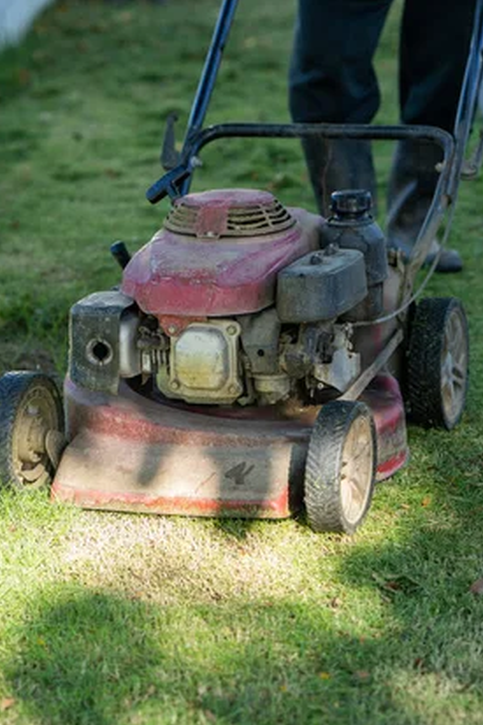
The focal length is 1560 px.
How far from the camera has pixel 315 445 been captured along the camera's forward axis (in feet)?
8.96

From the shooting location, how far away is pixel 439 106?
408 centimetres

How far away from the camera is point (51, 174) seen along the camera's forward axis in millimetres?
5778

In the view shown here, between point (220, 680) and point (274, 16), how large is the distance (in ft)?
22.6

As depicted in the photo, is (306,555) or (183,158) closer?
(306,555)

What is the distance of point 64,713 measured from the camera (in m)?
2.29

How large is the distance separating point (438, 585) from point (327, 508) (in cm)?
24

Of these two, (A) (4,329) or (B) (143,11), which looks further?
(B) (143,11)

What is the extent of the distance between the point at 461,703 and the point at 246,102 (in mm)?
4662

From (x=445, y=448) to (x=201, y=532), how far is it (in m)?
0.65

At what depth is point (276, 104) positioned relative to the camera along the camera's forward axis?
21.6ft

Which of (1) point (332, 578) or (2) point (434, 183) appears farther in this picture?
(2) point (434, 183)

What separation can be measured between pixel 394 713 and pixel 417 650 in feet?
0.65

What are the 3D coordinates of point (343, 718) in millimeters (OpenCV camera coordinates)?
(147, 515, 2244)

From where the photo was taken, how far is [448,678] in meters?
2.34

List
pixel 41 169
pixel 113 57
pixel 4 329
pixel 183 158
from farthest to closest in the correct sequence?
1. pixel 113 57
2. pixel 41 169
3. pixel 4 329
4. pixel 183 158

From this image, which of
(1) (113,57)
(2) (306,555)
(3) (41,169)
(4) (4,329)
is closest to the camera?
(2) (306,555)

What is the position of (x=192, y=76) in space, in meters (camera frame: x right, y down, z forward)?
(-0.23, -1.34, 7.36)

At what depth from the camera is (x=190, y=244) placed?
9.39ft

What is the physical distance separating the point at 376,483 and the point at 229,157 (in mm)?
2968

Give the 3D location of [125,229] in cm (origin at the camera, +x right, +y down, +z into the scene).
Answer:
(-37, -42, 497)

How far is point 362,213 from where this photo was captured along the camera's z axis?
3.06 m

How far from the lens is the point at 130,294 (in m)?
2.85
